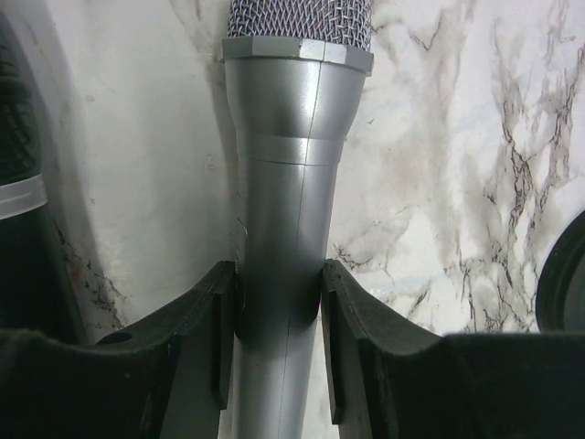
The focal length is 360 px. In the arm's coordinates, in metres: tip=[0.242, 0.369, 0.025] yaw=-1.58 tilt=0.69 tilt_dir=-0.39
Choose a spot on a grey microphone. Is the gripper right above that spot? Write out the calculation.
Grey microphone: pixel (297, 58)
Going straight down, the gripper lands at: (280, 268)
Gap right in the image ~ -0.002 m
Gap up in the image ~ 0.075 m
Image right, in the arm's axes = (cos(yaw), sin(yaw)) = (cos(-1.58), sin(-1.58)) = (-0.009, -1.000)
Image up, in the arm's axes = (-sin(yaw), cos(yaw)) = (1.000, -0.009)
Move = gap right * image right + gap up * image up = -0.002 * (-0.009, -1.000) + 0.075 * (1.000, -0.009) = (0.075, 0.001) m
New position = tip + move = (0.242, 0.369) + (0.075, 0.001) = (0.317, 0.370) m
Distance to move = sqrt(0.075**2 + 0.001**2) = 0.075 m
Lined up (within 0.02 m)? 0.075 >= 0.02, so no
